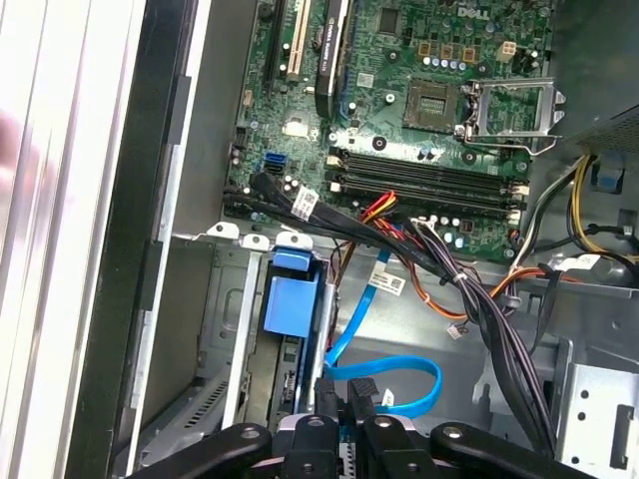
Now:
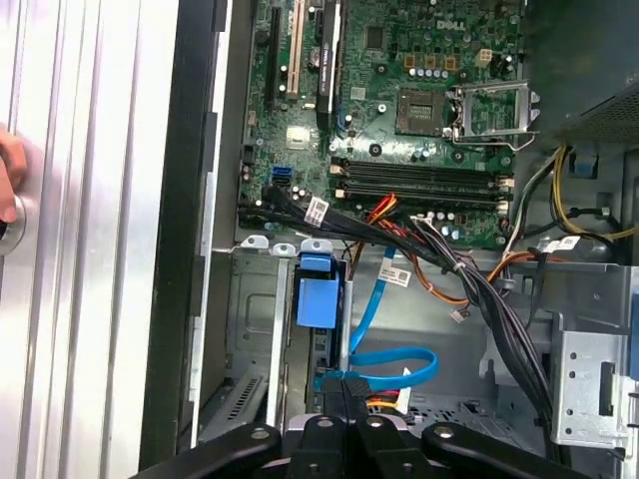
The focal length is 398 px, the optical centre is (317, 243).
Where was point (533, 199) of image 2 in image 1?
[548, 210]
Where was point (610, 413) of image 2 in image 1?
[623, 466]
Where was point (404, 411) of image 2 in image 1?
hidden
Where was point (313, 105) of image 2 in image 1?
[314, 88]
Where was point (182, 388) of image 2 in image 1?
[122, 393]
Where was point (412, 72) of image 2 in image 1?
[427, 61]
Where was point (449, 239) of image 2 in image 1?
[452, 246]
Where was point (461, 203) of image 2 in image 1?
[469, 208]
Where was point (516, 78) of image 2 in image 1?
[541, 76]
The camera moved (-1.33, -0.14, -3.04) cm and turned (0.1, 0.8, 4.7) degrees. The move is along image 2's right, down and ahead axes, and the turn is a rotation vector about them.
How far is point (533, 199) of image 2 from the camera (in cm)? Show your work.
Same point in image 1: (548, 210)
Lens distortion: small
Without the rotation = (548, 210) rotated by (-0.1, -0.8, -4.7) degrees = (537, 193)
Shift in y = 193 - 199 = -6 px, too small to triangulate
Depth ≈ 36.3 cm
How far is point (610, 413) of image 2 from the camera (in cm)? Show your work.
Same point in image 1: (623, 466)
Lens distortion: small
Without the rotation = (623, 466) rotated by (-0.1, -0.8, -4.7) degrees = (632, 439)
Shift in y = 439 - 413 = 26 px
Pixels from centre = 439 - 243 = 196 px
Depth = (focal length × move down - pixels from centre × move ahead) / shift = (398 × (-0.14) - 196 × (-3.04)) / 26 = (-55.72 - (-595.84)) / 26 = 540.12 / 26 = 20.8 cm
